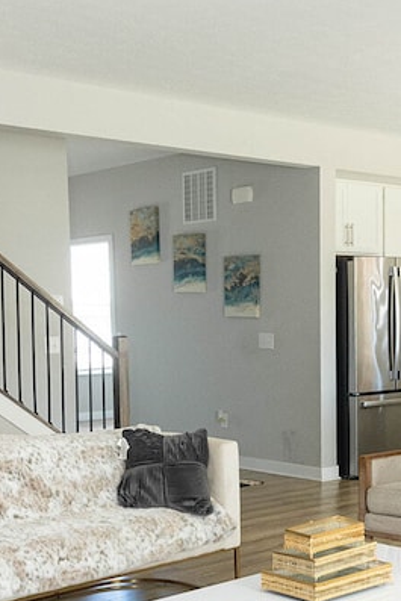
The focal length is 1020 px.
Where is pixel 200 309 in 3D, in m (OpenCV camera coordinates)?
(0.00, 0.09, 9.06)

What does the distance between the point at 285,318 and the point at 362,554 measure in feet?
17.0

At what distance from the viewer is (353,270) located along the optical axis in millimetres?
8090

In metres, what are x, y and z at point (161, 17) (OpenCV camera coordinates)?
(-0.18, -1.33, 5.16)

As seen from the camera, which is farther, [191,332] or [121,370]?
[191,332]

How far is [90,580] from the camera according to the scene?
401 centimetres

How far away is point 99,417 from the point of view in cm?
1064

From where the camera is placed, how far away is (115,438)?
487 centimetres

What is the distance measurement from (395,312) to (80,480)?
4.40 metres

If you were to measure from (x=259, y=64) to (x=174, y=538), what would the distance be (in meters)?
2.98

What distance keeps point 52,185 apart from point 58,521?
3.89 m

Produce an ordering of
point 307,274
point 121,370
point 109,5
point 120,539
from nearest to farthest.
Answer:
point 120,539
point 109,5
point 121,370
point 307,274

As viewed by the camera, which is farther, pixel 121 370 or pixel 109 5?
pixel 121 370

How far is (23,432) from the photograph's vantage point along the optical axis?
6.26m

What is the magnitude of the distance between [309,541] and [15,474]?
70.3 inches

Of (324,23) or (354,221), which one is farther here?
(354,221)

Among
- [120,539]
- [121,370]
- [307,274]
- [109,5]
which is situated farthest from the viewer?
[307,274]

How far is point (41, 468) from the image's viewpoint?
455 cm

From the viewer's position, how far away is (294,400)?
8.19m

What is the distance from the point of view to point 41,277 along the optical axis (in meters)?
7.72

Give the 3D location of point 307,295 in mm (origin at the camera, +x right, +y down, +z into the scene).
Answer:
(845, -27, 8087)

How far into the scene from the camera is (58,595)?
4.73 m

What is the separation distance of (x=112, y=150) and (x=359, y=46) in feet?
12.4
